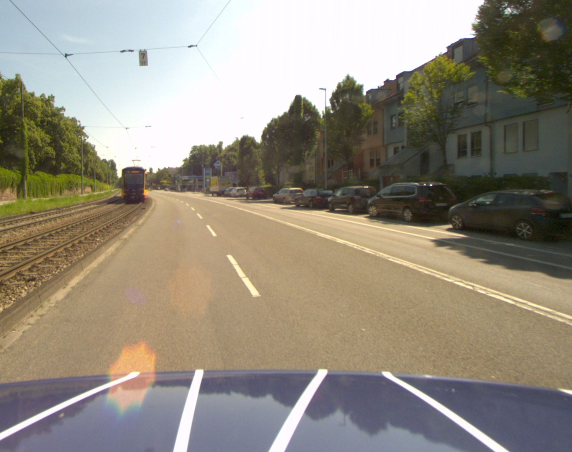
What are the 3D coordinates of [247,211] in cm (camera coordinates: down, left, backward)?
(-94, 259, -2293)

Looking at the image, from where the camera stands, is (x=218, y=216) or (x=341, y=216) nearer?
(x=218, y=216)

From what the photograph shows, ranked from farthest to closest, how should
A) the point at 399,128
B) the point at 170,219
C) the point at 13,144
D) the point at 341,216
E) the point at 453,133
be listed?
1. the point at 13,144
2. the point at 399,128
3. the point at 453,133
4. the point at 341,216
5. the point at 170,219

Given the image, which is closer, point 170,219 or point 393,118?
point 170,219

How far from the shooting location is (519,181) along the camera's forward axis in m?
18.3

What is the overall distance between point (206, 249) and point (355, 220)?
433 inches

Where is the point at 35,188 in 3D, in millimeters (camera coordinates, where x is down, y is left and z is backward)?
(-4039, 28498, -36054)

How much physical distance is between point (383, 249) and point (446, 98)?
67.4 ft

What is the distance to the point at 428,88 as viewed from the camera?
23517 mm

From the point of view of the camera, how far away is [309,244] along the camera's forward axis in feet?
33.6

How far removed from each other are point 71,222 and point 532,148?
909 inches

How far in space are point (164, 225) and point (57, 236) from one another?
430 centimetres

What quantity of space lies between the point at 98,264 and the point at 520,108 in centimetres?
2231

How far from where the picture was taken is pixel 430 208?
1698 cm

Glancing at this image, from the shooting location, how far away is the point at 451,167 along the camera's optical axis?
26.7 meters

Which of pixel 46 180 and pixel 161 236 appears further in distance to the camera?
pixel 46 180

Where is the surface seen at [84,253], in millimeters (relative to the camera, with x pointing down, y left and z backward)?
(727, 4948, -8203)

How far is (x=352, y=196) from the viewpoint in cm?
2243

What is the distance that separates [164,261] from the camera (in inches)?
309

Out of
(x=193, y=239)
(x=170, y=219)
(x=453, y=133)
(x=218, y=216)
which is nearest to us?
(x=193, y=239)

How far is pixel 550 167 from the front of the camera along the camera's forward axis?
20.7 m

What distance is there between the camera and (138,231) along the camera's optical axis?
42.4 feet

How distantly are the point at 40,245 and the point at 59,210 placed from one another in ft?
48.9
